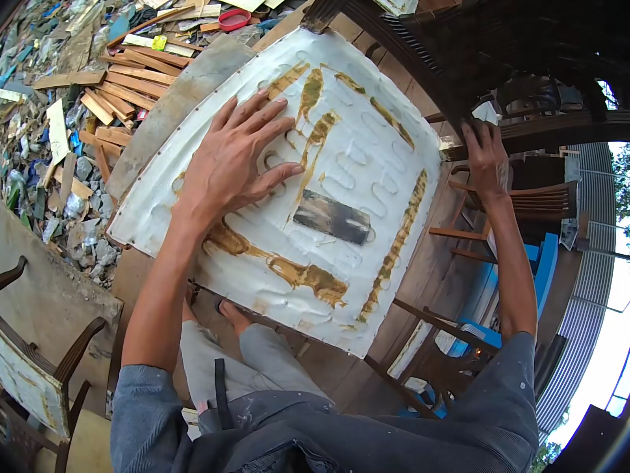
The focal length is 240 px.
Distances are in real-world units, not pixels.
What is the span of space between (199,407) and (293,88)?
2.141 ft

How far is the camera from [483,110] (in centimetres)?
119.2

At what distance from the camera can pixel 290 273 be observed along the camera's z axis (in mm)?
333

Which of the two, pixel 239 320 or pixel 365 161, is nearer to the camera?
pixel 365 161

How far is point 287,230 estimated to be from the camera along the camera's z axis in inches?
12.49

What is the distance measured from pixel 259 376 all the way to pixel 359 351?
11.36 inches

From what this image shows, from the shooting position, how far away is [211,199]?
0.782 feet

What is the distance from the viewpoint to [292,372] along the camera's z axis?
1.859ft

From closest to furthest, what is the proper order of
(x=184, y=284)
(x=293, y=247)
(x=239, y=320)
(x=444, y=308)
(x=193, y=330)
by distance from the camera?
1. (x=184, y=284)
2. (x=293, y=247)
3. (x=193, y=330)
4. (x=239, y=320)
5. (x=444, y=308)

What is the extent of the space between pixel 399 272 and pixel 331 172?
224mm

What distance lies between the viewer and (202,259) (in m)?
0.286

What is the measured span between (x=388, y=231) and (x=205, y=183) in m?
0.288

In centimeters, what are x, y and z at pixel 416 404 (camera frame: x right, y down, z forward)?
(49.9, 82.3, 90.3)

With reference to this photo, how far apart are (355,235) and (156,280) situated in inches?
10.68

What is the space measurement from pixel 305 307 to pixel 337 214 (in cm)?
14.6

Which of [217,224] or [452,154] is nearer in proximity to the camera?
[217,224]

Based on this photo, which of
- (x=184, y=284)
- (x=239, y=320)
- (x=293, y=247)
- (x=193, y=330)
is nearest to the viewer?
(x=184, y=284)

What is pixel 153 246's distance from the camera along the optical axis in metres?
0.261

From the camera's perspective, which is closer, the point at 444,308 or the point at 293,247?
the point at 293,247

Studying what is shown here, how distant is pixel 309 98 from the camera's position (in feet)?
0.995

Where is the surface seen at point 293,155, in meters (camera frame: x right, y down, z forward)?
(-0.027, -0.106, 0.307)

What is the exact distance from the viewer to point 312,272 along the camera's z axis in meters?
0.345

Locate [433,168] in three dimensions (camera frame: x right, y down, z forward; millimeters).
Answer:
(240, -136, 436)
